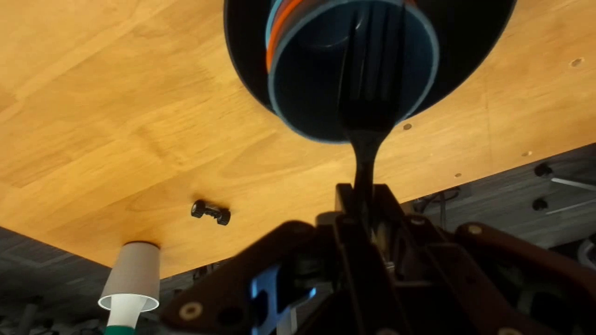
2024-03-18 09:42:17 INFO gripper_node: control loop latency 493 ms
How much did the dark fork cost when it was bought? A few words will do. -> Can't tell from the photo.
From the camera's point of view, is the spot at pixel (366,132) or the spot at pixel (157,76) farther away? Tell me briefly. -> The spot at pixel (157,76).
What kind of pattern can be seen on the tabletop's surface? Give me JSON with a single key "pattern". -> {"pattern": "wood grain"}
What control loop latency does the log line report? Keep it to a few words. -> 493 ms
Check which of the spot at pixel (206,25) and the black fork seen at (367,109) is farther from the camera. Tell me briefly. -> The more distant is the spot at pixel (206,25).
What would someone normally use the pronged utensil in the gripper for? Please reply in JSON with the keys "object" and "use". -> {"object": "fork", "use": "picking up and eating food"}
